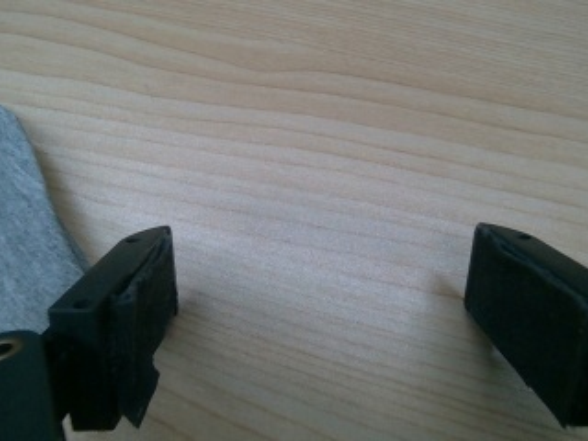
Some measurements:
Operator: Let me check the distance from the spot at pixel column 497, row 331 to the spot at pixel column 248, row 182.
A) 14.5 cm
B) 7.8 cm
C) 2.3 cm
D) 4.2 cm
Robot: B
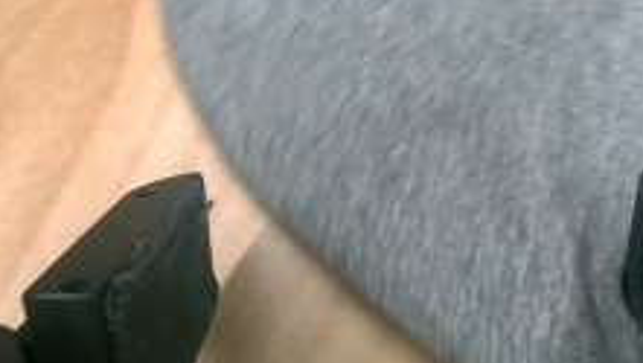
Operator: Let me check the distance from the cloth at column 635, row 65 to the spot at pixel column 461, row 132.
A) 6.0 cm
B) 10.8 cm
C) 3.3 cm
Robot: C
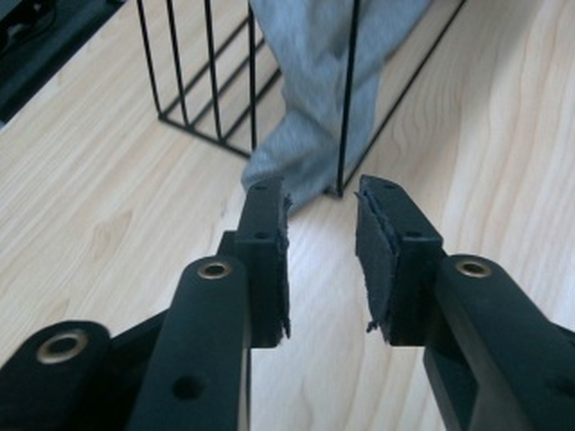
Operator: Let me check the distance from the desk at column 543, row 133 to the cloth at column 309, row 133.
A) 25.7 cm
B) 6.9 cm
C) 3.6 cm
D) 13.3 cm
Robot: D
